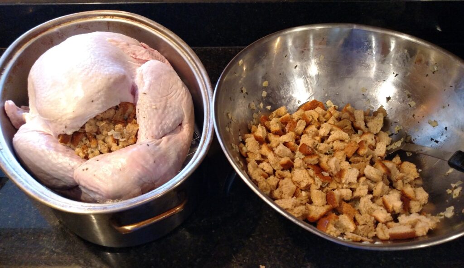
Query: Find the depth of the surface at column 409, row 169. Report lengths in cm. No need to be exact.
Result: 81 centimetres
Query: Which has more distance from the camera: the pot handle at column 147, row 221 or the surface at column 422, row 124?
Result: the surface at column 422, row 124
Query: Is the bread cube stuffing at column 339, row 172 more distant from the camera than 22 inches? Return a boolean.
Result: true
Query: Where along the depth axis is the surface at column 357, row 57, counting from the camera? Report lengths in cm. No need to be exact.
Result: 90 centimetres
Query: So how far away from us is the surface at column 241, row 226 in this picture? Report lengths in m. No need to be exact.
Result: 0.82 metres
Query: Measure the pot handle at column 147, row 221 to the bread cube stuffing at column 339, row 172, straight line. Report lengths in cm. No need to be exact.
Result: 32 centimetres
